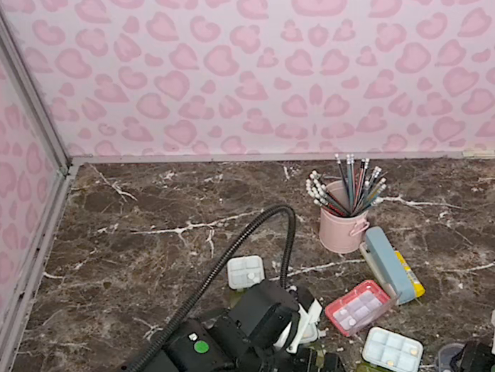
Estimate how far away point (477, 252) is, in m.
1.069
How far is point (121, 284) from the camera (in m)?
1.029
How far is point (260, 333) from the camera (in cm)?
60.6
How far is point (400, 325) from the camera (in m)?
0.965
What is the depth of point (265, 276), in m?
1.024
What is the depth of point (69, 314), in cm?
98.6
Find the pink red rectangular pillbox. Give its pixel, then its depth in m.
(363, 304), 0.985 m
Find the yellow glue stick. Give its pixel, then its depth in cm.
(420, 290), 99.2 cm
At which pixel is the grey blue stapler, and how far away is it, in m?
(377, 248), 1.002 m
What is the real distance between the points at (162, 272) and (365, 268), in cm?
39.8
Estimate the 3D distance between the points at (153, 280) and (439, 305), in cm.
54.8
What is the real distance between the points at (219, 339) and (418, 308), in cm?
50.1
